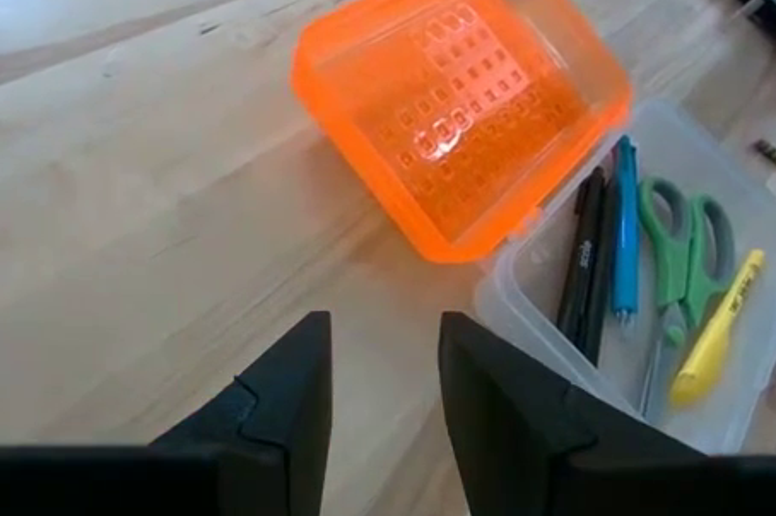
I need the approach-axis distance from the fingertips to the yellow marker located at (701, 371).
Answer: 0.154 meters
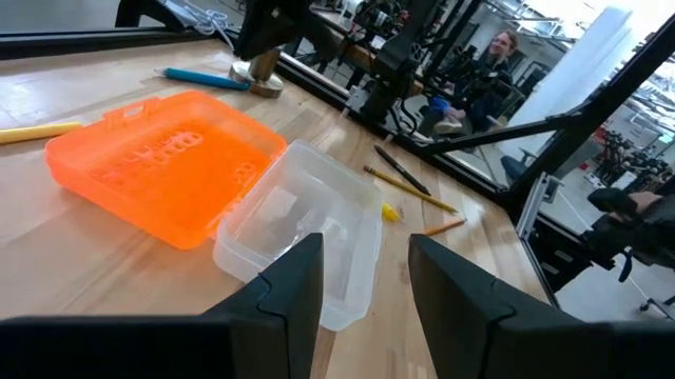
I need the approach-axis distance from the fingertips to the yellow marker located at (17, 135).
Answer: 0.178 meters
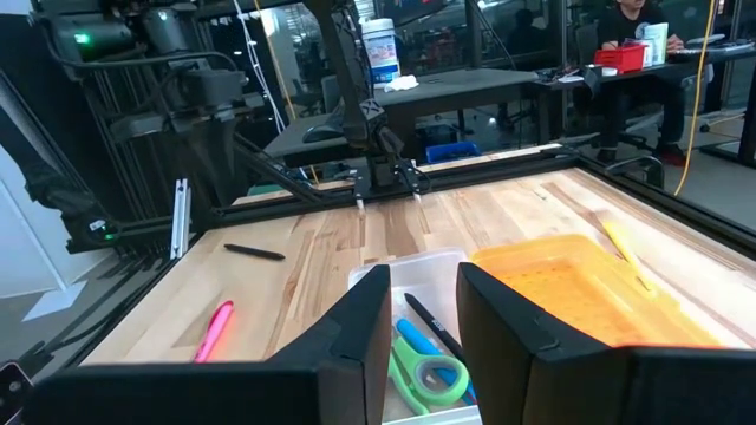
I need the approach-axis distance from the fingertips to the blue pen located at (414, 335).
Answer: 0.190 meters
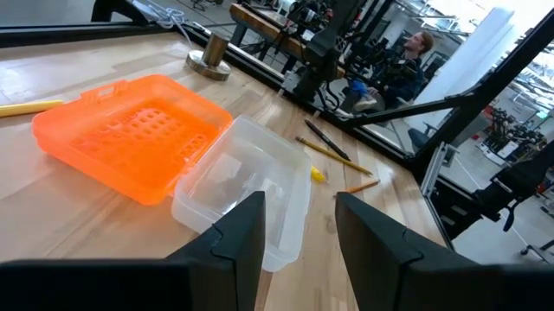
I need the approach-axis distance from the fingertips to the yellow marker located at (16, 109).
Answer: 0.182 meters
